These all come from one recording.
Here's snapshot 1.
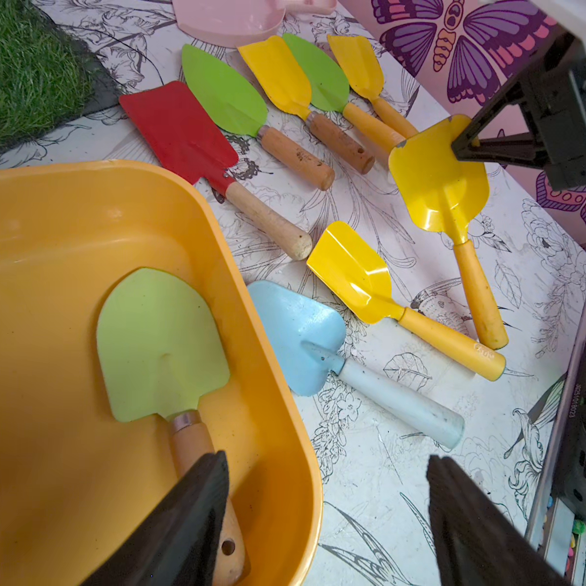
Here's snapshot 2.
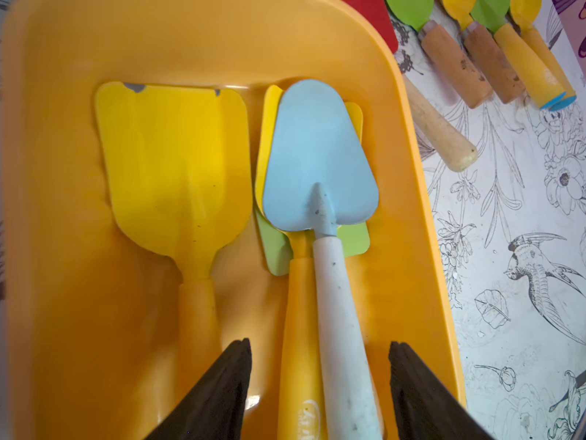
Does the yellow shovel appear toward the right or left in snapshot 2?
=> left
